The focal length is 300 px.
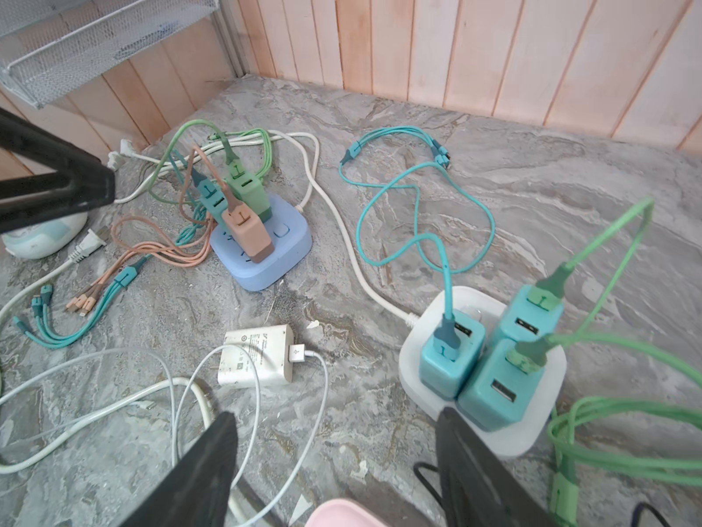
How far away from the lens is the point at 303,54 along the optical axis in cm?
57.6

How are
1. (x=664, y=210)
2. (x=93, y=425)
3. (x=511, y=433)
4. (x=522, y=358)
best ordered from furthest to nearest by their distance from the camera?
(x=664, y=210) → (x=93, y=425) → (x=511, y=433) → (x=522, y=358)

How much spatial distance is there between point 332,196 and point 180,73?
488mm

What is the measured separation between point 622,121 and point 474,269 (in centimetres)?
29.3

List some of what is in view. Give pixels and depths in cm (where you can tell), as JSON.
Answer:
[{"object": "blue socket", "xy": [258, 278], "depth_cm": 29.6}, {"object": "white charger", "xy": [259, 359], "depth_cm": 24.7}, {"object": "white socket", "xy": [517, 440], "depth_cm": 19.6}, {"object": "green cable", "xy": [527, 357]}]

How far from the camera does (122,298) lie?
33.2 centimetres

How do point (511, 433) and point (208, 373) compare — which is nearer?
point (511, 433)

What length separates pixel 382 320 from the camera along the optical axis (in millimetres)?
282

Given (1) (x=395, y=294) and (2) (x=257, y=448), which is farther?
(1) (x=395, y=294)

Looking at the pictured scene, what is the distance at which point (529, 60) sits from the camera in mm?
400

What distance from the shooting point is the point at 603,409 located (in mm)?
213

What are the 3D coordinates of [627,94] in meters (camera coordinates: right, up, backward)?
(0.328, 0.189, -0.374)

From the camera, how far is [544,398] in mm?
207

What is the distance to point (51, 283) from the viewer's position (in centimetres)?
35.9

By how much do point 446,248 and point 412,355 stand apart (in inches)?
5.13

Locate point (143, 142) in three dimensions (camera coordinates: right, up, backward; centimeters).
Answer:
(-43.0, 23.5, -57.3)

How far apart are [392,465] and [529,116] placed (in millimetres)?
463

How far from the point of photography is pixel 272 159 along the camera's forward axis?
447 millimetres
